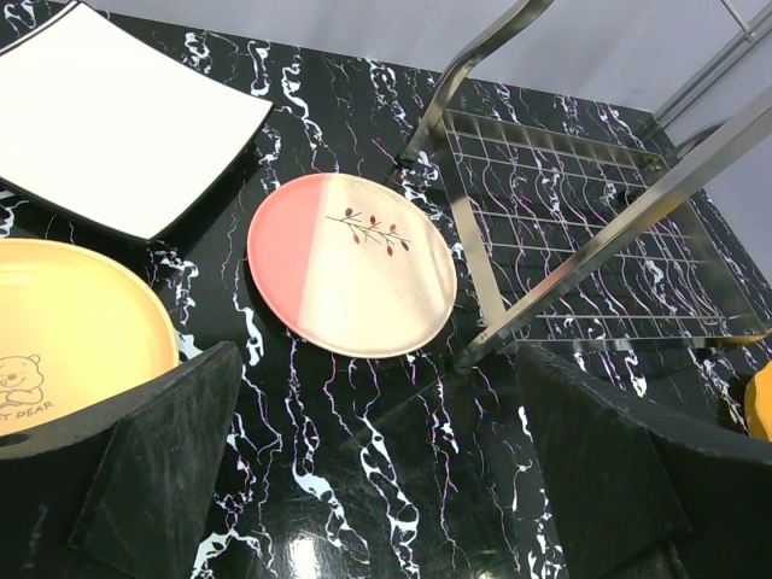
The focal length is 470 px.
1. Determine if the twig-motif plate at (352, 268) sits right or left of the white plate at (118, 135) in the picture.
Right.
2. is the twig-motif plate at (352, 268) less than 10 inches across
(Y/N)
Y.
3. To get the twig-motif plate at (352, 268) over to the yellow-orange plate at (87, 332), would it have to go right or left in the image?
Left.
